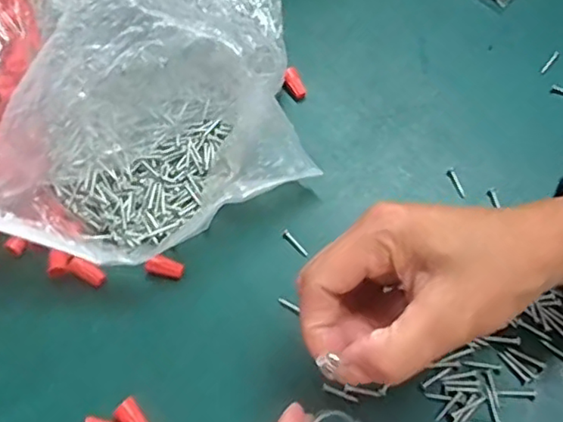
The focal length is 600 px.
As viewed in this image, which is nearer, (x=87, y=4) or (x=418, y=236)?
(x=418, y=236)

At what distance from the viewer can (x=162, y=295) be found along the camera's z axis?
14.39 inches

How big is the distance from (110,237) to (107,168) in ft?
0.145

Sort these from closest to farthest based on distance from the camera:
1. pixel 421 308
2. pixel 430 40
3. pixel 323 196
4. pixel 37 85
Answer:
pixel 421 308 < pixel 37 85 < pixel 323 196 < pixel 430 40

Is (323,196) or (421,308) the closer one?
(421,308)

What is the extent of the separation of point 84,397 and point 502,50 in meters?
0.355

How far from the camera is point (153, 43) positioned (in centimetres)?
31.9

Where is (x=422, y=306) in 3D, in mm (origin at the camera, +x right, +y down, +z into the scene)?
(59, 38, 251)

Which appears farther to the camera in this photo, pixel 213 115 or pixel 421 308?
pixel 213 115

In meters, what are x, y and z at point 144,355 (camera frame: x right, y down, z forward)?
(-0.079, 0.081, 0.353)

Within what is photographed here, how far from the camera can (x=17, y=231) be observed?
33.7 cm

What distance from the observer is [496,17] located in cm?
42.7

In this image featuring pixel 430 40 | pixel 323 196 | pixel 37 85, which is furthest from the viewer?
pixel 430 40

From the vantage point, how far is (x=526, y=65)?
412 millimetres

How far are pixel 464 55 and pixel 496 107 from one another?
4.7 centimetres

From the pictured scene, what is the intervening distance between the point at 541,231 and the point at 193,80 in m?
0.257

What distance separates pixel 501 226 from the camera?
26.4cm

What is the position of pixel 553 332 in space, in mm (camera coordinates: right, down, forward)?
(152, 66, 340)

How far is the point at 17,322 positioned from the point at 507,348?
0.933ft

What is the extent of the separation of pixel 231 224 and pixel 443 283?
0.537 ft

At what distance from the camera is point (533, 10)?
42.4 centimetres

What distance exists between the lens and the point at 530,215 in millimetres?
269

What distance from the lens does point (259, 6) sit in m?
0.399
